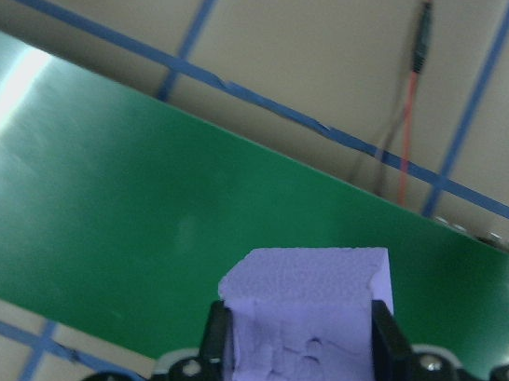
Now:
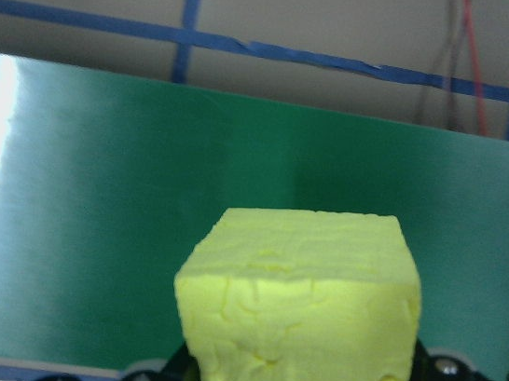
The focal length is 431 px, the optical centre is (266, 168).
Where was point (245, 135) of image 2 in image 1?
[195, 151]
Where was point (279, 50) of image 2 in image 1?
[250, 94]
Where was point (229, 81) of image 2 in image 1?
[203, 108]
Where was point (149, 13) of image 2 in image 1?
[152, 39]
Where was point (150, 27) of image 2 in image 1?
[150, 49]
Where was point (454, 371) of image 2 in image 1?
on the gripper
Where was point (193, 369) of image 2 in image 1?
on the gripper
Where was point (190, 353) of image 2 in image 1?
on the gripper
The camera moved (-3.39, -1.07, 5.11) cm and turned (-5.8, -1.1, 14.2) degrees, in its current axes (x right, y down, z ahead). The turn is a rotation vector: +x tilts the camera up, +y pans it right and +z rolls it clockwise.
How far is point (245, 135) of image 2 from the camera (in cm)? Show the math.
Same point in image 1: (195, 151)
Lens distortion: small
Without the rotation = (195, 151) rotated by (5.8, 1.1, -14.2) degrees = (196, 125)
Shift in x = 196 - 245 = -49 px
Pixels from centre = 196 - 266 = -70 px
Depth = (focal length * move right - pixels from centre * move ahead) / shift = (431 * (-3.39) - (-70) * 5.11) / (-49) = (-1461.09 - (-357.7)) / (-49) = -1103.39 / (-49) = 22.5 cm
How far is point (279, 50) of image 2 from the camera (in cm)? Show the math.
Same point in image 1: (250, 94)
Lens distortion: small
Without the rotation = (250, 94) rotated by (5.8, 1.1, -14.2) degrees = (234, 54)
Shift in x = 234 - 279 = -45 px
Pixels from centre = 234 - 266 = -32 px
Depth = (focal length * move right - pixels from centre * move ahead) / shift = (431 * (-3.39) - (-32) * 5.11) / (-45) = (-1461.09 - (-163.52)) / (-45) = -1297.57 / (-45) = 28.8 cm
